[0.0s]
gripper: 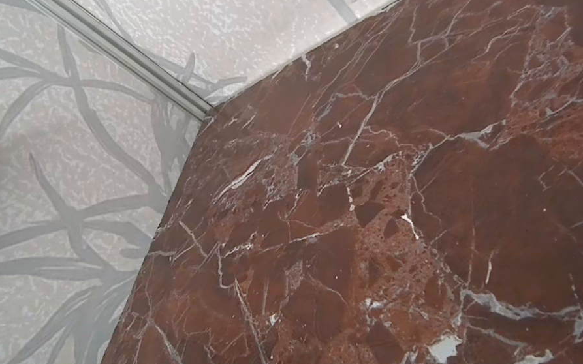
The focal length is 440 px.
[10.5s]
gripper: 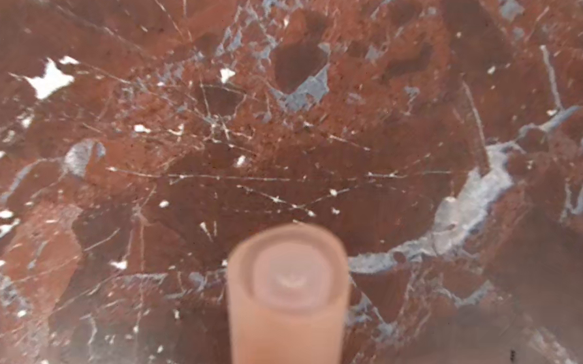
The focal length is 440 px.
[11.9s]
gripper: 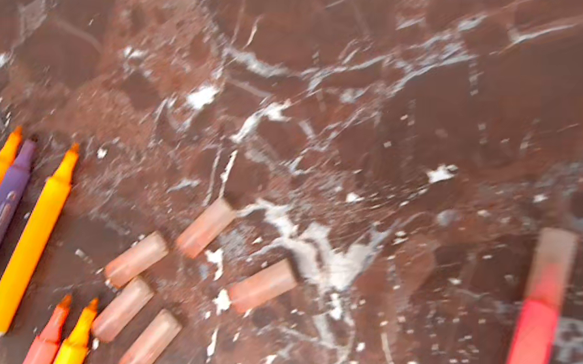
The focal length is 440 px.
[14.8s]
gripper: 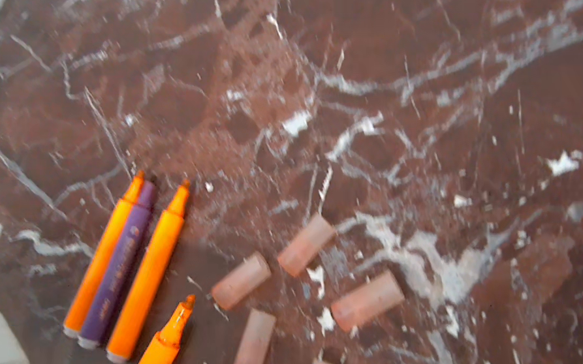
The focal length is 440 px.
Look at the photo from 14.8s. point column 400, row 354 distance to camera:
9.0 in
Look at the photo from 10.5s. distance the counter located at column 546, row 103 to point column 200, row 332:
5.0 in
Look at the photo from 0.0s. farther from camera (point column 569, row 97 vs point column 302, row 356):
point column 302, row 356
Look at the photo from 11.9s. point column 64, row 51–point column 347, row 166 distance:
8.9 in
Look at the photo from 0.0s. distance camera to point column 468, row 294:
11.3 in
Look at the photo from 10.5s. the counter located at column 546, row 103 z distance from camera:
5.7 in
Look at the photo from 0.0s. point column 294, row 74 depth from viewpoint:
24.9 in
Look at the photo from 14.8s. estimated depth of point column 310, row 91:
12.2 in
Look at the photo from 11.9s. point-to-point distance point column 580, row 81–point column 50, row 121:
13.4 in
